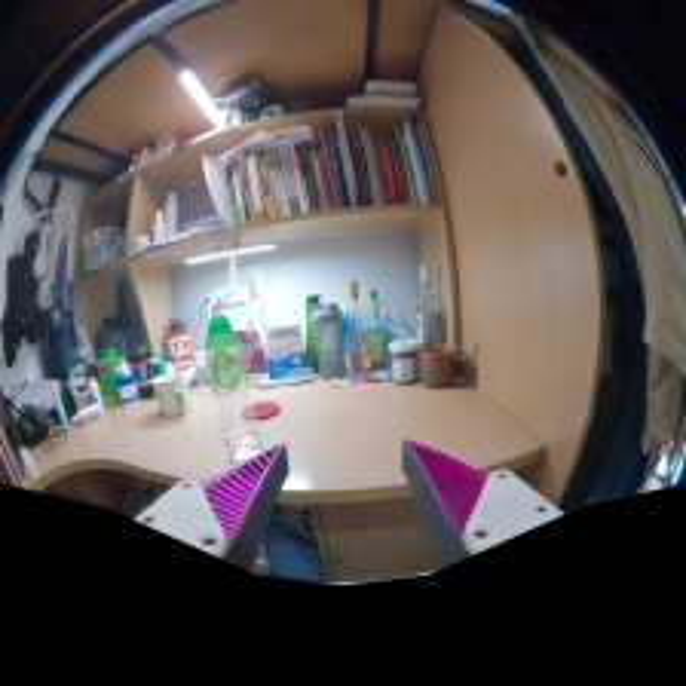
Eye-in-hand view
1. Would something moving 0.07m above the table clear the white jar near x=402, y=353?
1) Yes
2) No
2
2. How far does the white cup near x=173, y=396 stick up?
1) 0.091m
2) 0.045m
1
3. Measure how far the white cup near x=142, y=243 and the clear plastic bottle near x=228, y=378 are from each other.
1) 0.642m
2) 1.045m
1
